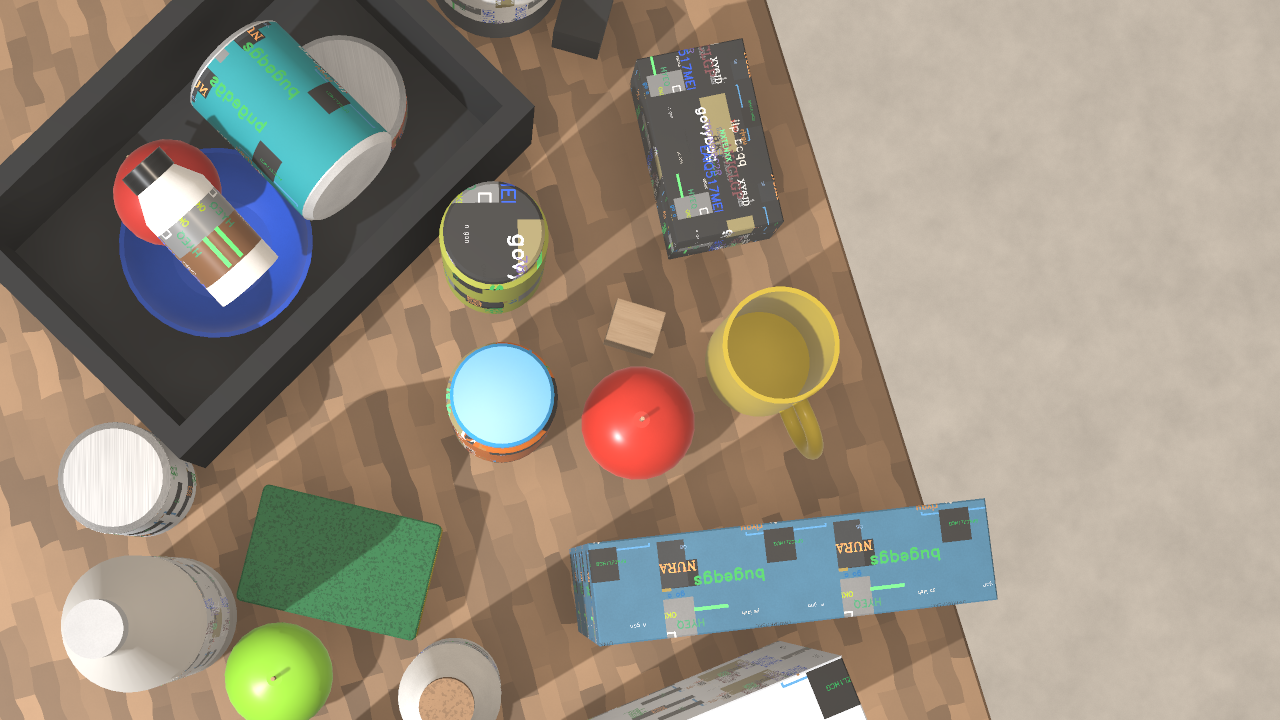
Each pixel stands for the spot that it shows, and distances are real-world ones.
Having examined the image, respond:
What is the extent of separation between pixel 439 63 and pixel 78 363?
0.998ft

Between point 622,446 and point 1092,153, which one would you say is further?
point 1092,153

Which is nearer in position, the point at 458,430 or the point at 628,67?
the point at 458,430

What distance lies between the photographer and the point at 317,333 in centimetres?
136.4

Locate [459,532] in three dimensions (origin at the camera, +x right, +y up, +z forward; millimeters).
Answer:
(-117, -112, 1440)

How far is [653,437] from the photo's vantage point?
1388 mm

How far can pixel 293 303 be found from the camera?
4.737ft

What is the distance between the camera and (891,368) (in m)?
2.40

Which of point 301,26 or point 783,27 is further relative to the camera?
point 783,27

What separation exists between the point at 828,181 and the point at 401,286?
103.8 centimetres

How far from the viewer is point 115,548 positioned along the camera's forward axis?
1424 mm

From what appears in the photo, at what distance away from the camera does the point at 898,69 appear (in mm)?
2431

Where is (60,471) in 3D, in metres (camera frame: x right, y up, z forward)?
(-0.342, -0.066, 1.309)

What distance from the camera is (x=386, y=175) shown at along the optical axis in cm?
145.6

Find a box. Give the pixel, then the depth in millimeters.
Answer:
[783, 572], 1160 millimeters

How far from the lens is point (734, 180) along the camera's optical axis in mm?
1399

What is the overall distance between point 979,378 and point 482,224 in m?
1.19

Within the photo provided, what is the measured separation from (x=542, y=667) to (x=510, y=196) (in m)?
0.32
